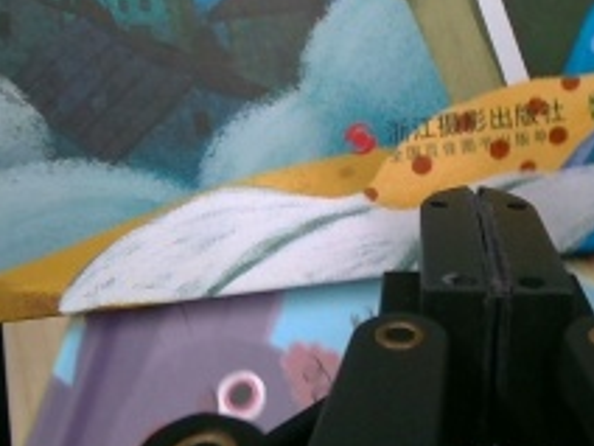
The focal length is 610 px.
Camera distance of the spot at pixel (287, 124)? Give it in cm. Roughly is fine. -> Around 17 centimetres.
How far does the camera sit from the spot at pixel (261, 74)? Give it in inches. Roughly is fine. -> Around 7 inches.
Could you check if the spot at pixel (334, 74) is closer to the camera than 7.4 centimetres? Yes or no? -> No.
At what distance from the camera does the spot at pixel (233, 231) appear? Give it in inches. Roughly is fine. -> Around 7 inches.
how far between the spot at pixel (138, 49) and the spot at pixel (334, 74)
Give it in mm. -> Around 55 millimetres.
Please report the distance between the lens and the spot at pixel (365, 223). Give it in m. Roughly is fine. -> Around 0.16 metres.
